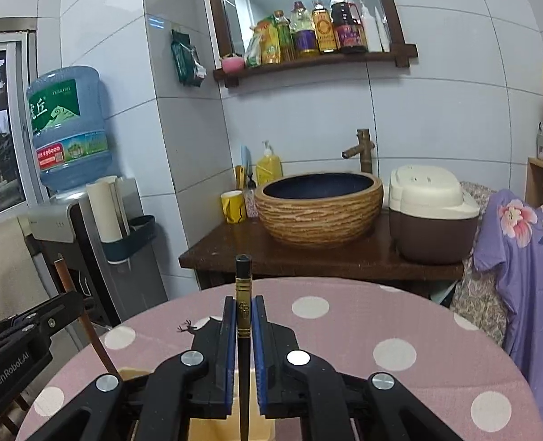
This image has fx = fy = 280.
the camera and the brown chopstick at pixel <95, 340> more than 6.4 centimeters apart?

Yes.

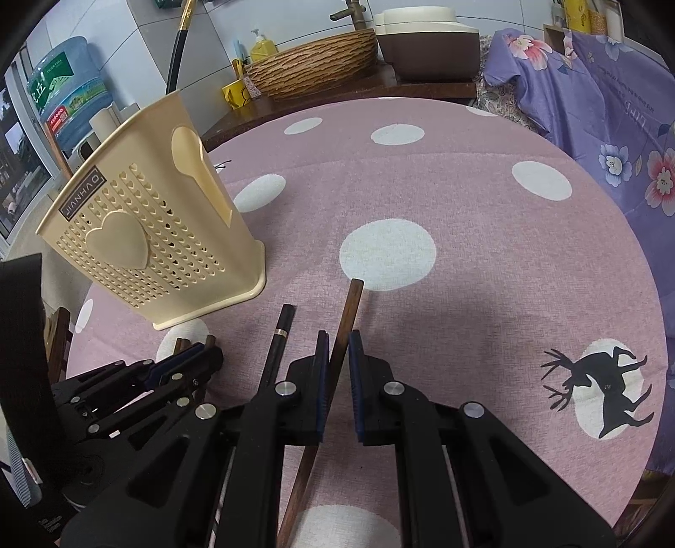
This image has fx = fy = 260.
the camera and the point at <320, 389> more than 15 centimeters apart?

No.

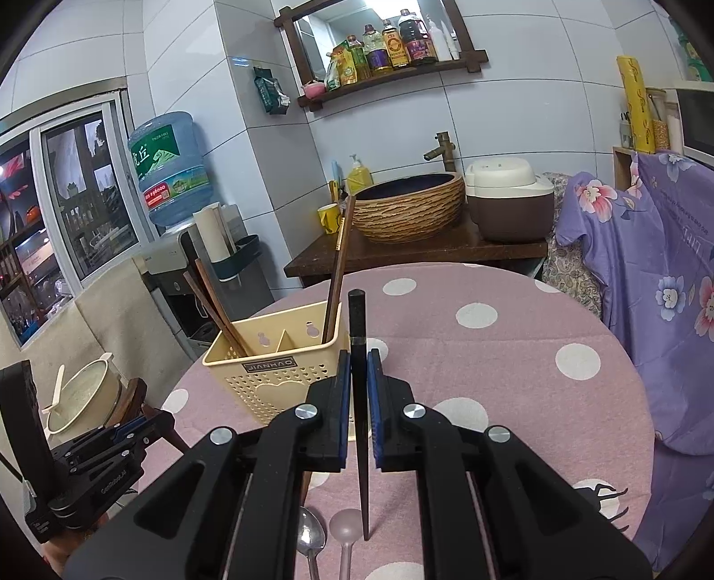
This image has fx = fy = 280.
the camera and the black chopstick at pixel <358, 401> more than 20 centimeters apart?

No.

